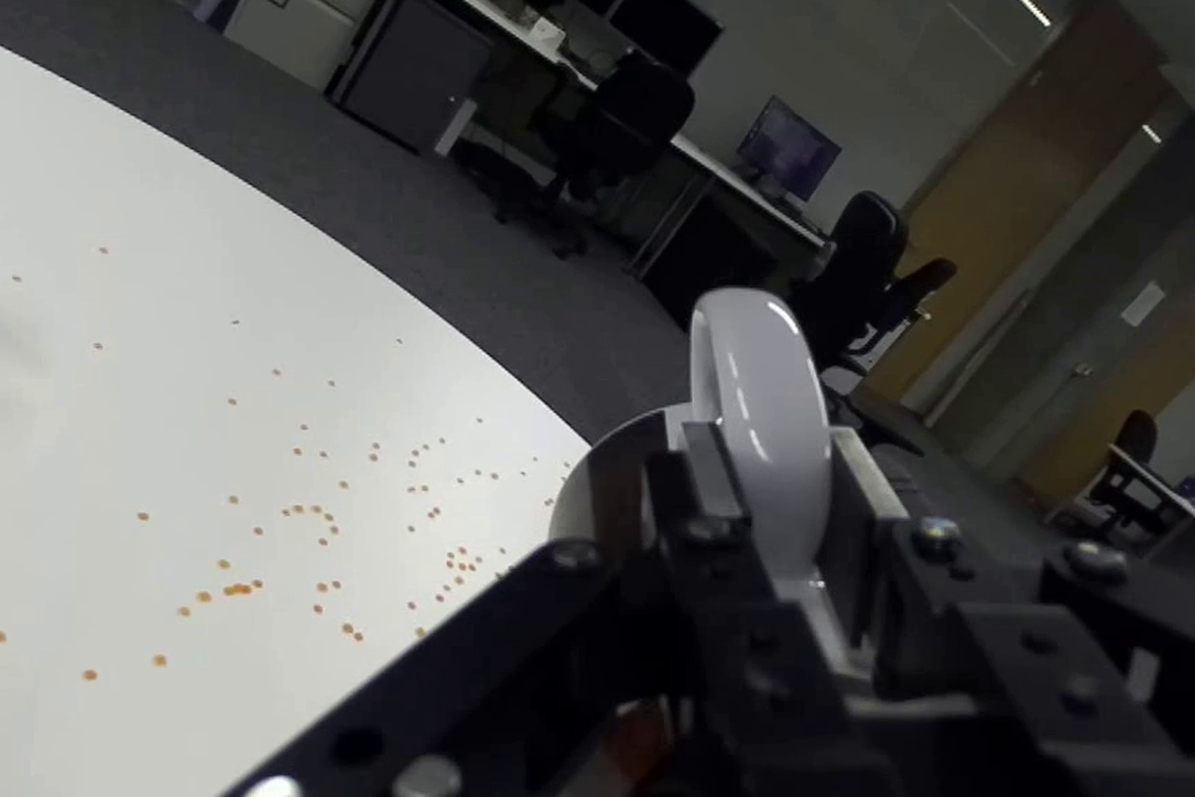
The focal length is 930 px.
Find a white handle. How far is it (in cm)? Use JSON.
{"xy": [765, 416], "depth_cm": 15.5}
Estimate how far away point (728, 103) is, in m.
5.033
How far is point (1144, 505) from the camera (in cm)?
578.8
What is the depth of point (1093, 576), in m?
0.115
